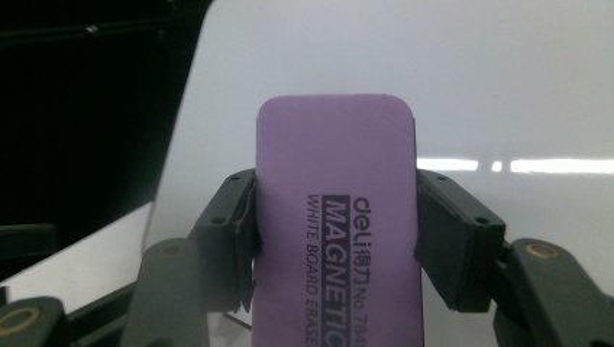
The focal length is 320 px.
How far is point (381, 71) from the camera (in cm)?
19.9
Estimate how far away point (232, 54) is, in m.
0.29
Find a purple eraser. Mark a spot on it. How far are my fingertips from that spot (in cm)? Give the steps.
Where the fingertips would meet: pixel (331, 191), depth ~ 11.2 cm
Purple eraser: pixel (338, 298), depth ~ 8.3 cm
Forward = object depth - fingertip depth = 8.3 - 11.2 = -2.9 cm
Right of the fingertips ~ 0.0 cm
Down from the fingertips ~ 2.7 cm
Distance = sqrt(forward**2 + right**2 + down**2) = sqrt((-2.9)**2 + 0.0**2 + 2.7**2) = 4.0 cm
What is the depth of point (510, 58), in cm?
15.8
